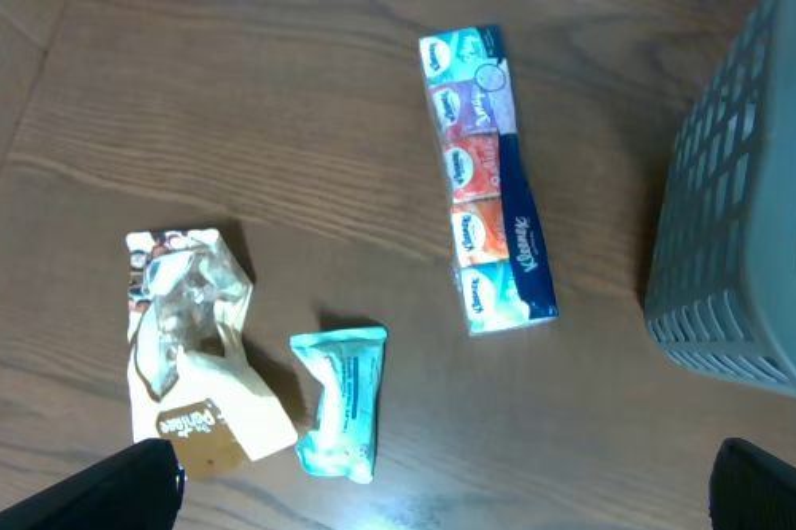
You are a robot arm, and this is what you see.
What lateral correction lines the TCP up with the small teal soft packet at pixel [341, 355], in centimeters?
left by 6.6
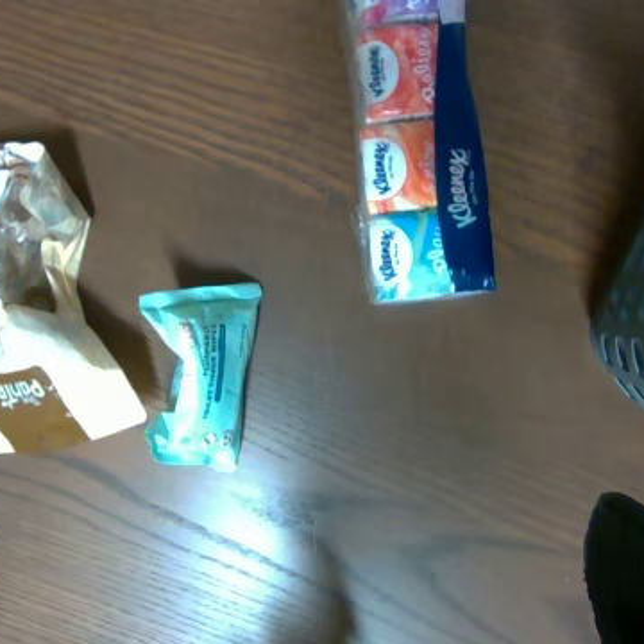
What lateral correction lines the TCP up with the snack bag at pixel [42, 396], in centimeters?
left by 14.5
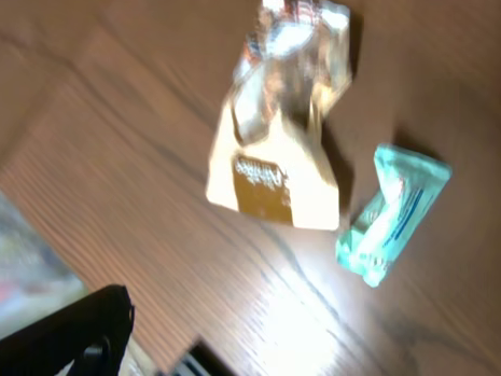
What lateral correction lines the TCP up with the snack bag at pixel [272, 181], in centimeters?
left by 2.4
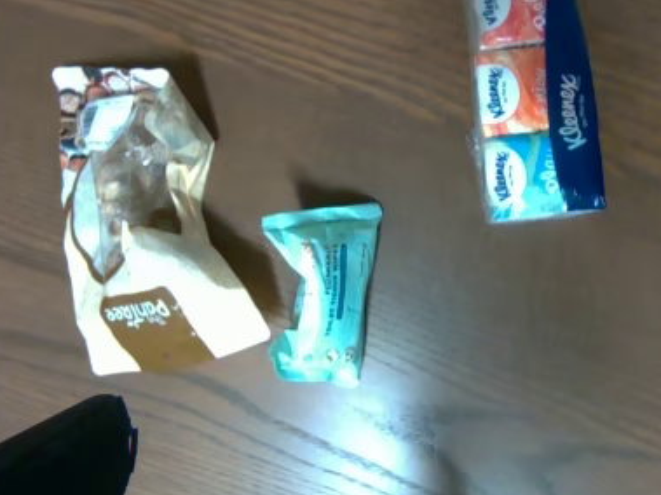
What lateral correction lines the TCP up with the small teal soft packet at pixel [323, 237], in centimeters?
left by 4.9
